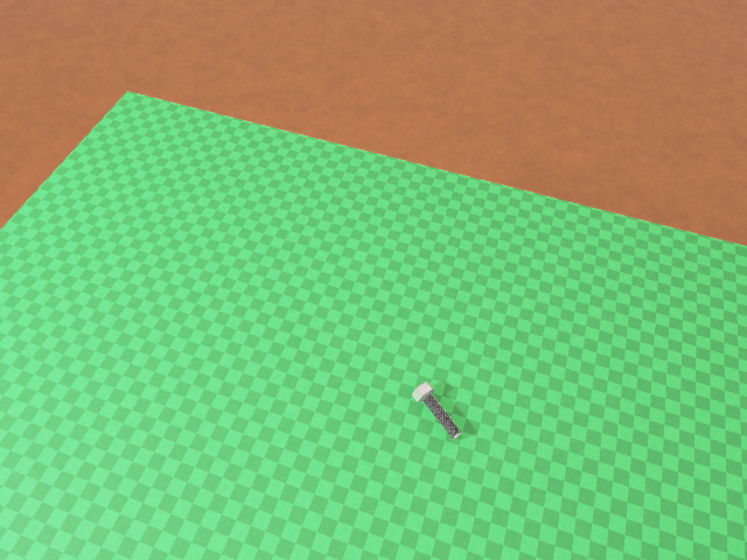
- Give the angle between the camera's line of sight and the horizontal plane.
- 57°
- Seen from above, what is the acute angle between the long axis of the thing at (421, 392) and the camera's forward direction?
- 35°
